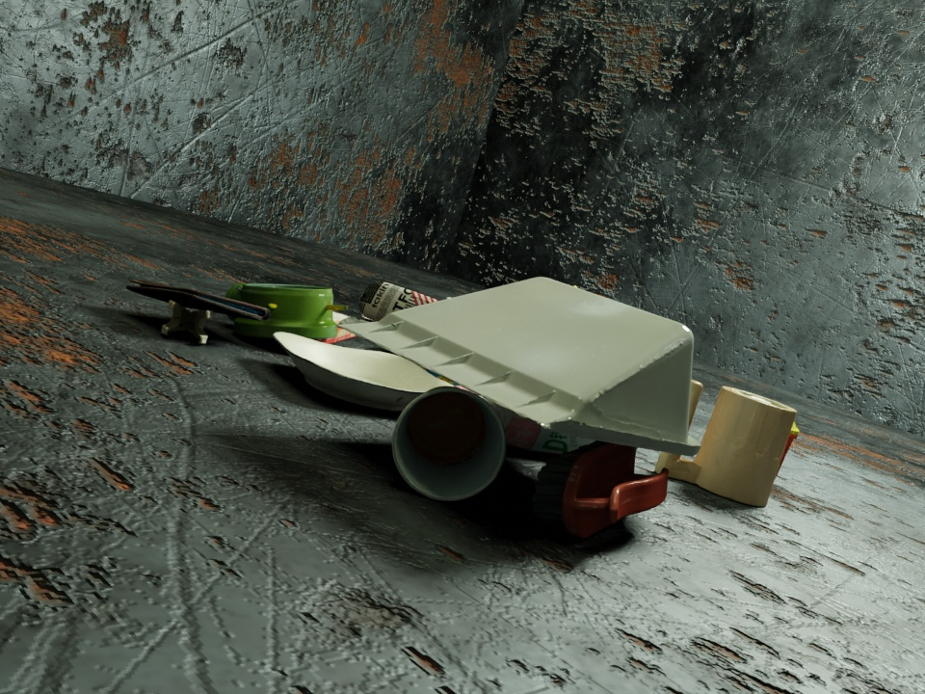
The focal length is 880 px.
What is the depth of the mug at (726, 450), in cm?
91.8
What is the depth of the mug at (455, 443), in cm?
66.1
